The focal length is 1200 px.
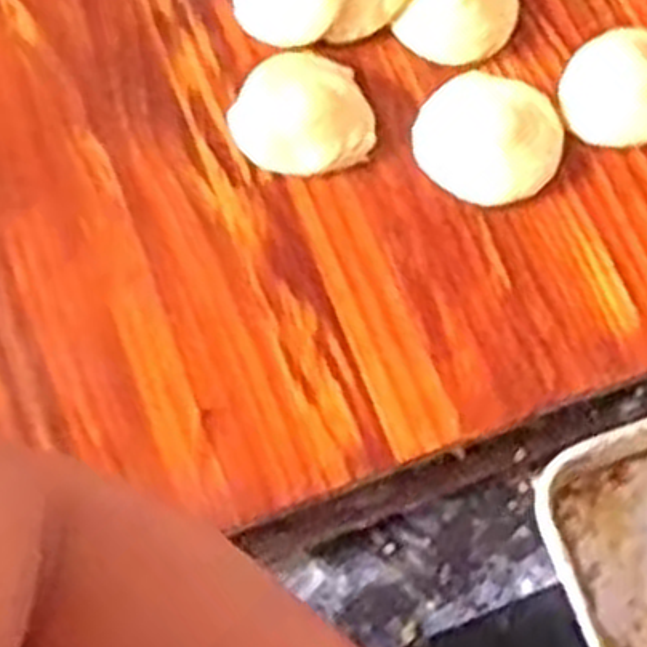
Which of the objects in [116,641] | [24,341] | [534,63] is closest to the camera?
[116,641]

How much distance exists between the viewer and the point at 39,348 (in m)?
0.701

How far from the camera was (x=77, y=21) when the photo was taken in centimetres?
76.7

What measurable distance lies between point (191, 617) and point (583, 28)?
505mm

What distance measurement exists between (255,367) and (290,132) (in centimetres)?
14.6

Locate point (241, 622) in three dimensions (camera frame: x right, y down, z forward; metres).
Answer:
(-0.029, 0.106, 0.436)

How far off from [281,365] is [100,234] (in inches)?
5.26

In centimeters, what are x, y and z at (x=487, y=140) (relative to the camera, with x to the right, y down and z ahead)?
(10.0, -11.1, 72.5)

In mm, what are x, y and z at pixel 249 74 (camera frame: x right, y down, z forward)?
(-47, -155, 745)

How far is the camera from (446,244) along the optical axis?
0.729m

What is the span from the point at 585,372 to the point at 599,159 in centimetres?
13.7

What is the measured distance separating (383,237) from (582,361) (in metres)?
0.139

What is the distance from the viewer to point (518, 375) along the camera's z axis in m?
0.705

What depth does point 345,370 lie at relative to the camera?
0.705 meters

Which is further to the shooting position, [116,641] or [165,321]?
[165,321]

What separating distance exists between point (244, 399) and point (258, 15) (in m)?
0.246

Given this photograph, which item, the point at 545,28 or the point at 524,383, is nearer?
the point at 524,383

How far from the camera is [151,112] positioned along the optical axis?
0.742 meters

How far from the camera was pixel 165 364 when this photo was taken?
70.2cm

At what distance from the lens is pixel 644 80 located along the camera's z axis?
724 millimetres

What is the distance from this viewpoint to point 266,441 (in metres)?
0.693

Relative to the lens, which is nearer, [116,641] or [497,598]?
[116,641]

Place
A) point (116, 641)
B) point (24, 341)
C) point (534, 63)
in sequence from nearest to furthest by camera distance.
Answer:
point (116, 641) → point (24, 341) → point (534, 63)
